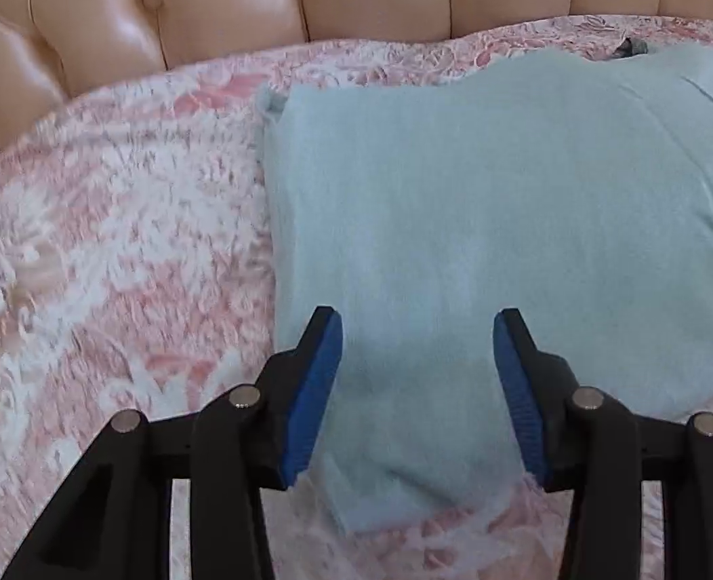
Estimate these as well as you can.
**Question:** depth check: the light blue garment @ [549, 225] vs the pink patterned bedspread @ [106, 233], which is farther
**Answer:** pink patterned bedspread

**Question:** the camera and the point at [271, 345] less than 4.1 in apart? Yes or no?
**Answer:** no

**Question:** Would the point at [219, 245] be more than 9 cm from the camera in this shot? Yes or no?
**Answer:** yes

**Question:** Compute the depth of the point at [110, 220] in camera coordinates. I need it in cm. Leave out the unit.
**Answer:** 22.4

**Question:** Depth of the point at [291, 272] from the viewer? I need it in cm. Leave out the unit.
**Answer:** 17.7

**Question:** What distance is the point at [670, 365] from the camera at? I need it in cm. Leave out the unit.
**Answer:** 13.7

